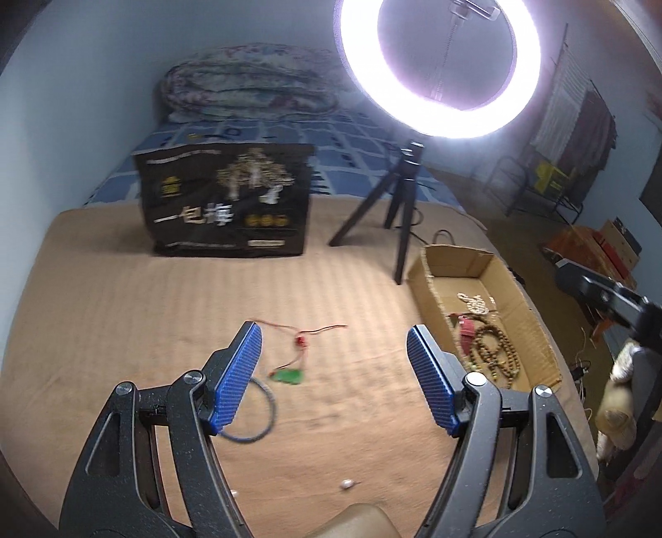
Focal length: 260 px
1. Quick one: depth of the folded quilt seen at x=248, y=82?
739 millimeters
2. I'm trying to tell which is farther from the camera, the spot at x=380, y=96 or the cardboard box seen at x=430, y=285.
the cardboard box seen at x=430, y=285
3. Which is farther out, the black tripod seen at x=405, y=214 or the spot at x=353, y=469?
the black tripod seen at x=405, y=214
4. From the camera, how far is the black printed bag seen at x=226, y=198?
306 millimeters
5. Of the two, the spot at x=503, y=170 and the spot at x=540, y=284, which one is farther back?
the spot at x=503, y=170
